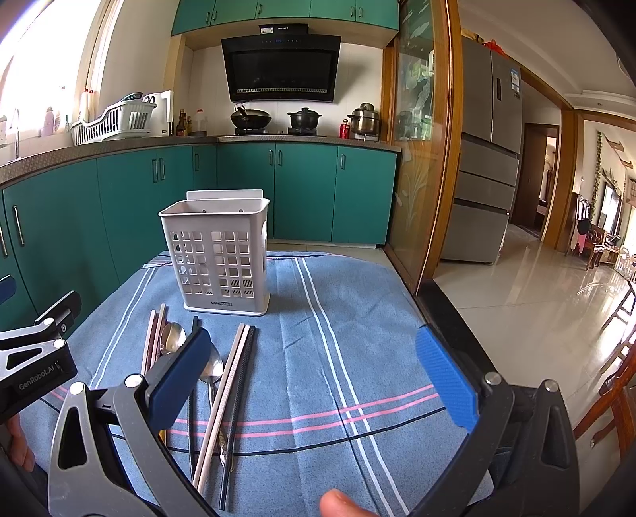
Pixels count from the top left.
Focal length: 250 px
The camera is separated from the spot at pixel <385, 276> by 18.3 inches.
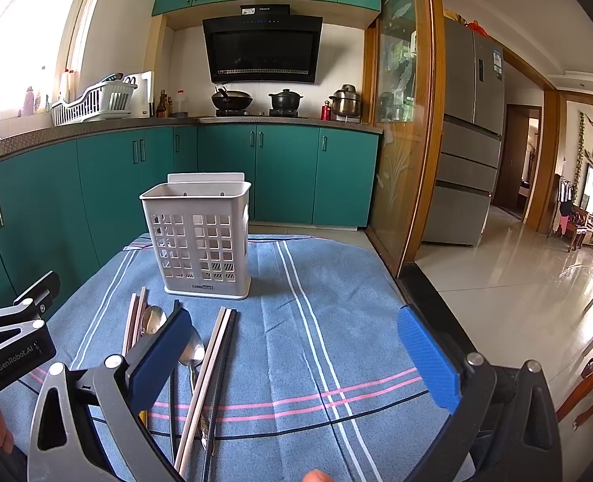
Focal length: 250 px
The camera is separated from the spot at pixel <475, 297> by 45.9 inches.
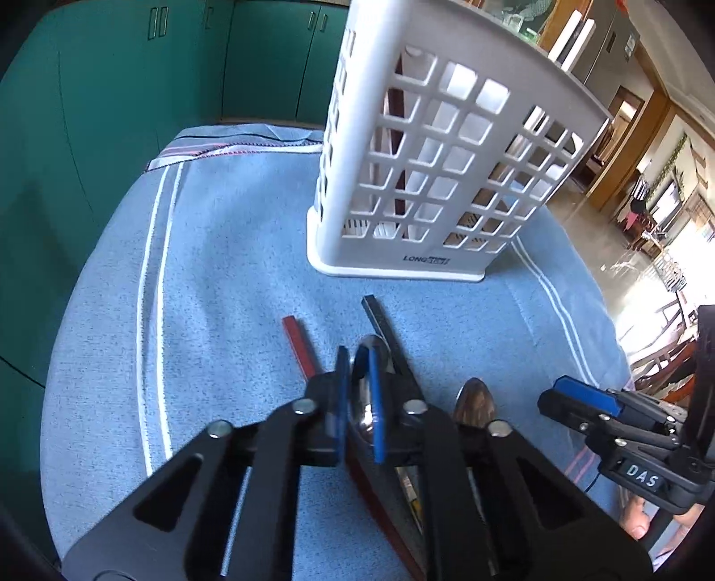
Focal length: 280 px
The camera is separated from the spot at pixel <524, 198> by 5.2 inches.
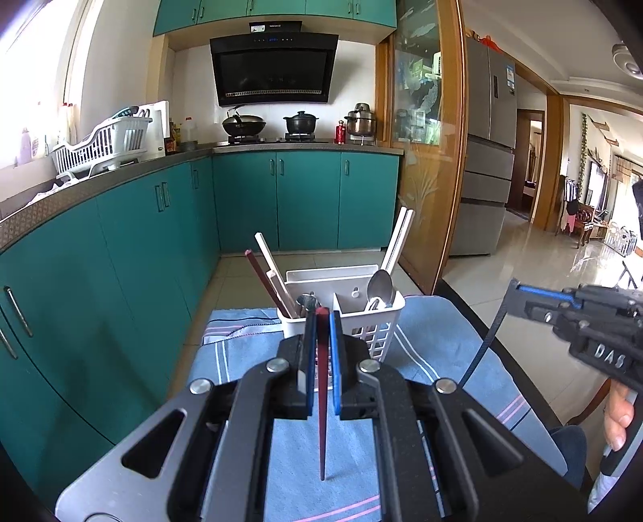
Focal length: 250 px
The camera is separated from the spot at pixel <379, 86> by 67.8 inches.
